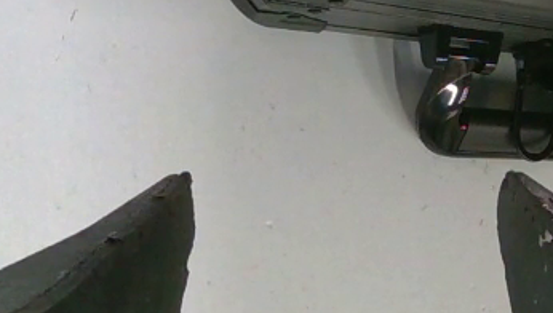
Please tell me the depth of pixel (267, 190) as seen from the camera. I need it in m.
That's 0.320 m.
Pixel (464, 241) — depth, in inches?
14.0 in, roughly.
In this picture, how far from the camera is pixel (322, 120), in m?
Pixel (322, 120) sits about 0.330 m away.
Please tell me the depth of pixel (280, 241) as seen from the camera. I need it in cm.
About 32.1 cm from the camera.
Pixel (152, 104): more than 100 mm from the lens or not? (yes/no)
Yes.
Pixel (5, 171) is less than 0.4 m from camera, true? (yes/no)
Yes.
